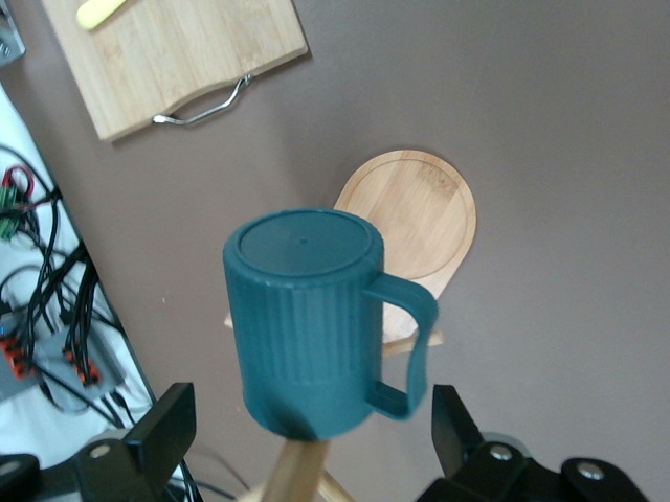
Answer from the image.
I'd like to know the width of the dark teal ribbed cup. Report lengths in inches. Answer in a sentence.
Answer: Side to side, the width of the dark teal ribbed cup is about 3.8 inches.
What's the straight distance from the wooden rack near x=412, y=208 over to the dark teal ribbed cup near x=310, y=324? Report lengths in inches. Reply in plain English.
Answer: Straight-line distance, the wooden rack to the dark teal ribbed cup: 10.1 inches.
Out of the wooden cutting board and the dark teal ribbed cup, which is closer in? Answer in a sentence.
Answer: Between the wooden cutting board and the dark teal ribbed cup, the one closer to the camera is the dark teal ribbed cup.
